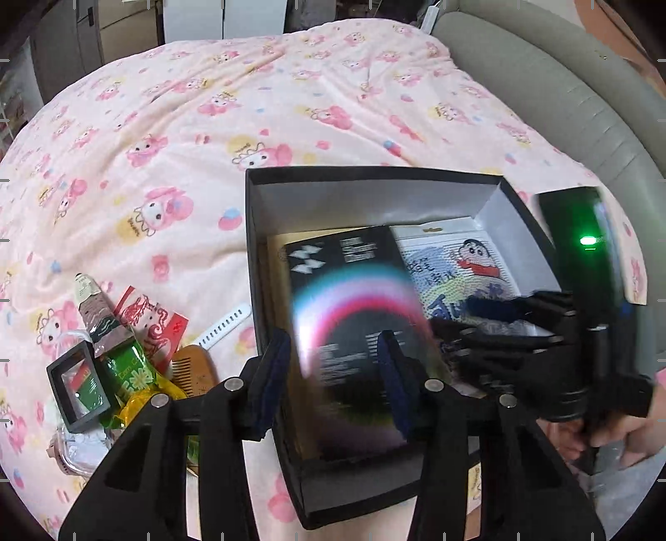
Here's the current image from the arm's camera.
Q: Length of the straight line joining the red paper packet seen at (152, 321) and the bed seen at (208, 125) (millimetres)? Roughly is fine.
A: 315
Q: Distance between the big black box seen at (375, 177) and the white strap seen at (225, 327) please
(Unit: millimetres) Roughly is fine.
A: 190
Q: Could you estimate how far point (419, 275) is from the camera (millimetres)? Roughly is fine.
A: 235
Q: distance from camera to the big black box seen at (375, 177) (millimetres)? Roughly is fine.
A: 215
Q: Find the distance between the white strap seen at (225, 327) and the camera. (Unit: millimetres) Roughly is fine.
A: 214
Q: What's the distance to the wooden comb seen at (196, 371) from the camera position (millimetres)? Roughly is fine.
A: 186
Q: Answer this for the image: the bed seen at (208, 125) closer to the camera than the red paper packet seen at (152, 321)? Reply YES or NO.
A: NO
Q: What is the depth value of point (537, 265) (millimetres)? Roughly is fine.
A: 223
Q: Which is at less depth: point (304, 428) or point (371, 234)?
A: point (304, 428)
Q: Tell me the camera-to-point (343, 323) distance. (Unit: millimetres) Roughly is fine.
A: 196
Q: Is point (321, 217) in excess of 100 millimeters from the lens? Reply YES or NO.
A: YES
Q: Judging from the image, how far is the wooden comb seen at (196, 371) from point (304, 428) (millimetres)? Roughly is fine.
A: 104
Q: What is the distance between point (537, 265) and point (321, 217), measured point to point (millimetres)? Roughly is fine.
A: 249
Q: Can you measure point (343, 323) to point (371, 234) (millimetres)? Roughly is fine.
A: 90
